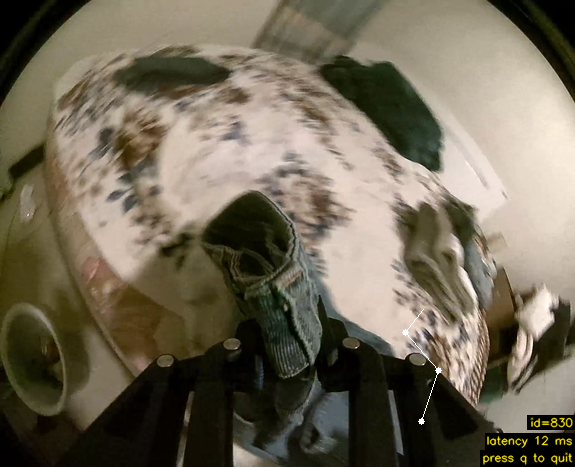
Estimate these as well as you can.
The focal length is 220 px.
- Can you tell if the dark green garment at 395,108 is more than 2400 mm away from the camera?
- no
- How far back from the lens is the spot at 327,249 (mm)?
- around 411 mm
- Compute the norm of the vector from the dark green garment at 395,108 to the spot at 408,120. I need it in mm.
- around 107 mm
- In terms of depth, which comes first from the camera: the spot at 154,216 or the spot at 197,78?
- the spot at 154,216
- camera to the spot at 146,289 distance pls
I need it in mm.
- around 230 mm
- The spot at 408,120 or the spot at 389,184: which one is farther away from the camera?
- the spot at 408,120
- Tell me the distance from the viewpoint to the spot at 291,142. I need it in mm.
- around 497 mm
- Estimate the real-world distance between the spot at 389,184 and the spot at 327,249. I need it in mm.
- around 455 mm
